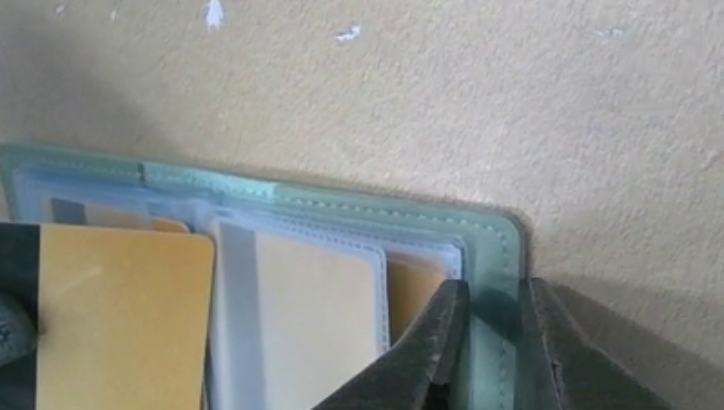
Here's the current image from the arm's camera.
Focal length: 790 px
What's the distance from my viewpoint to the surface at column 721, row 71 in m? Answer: 0.119
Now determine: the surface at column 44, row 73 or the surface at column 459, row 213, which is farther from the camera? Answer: surface at column 44, row 73
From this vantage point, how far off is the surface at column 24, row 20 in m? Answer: 0.223
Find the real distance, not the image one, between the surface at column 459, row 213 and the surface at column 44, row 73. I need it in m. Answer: 0.127
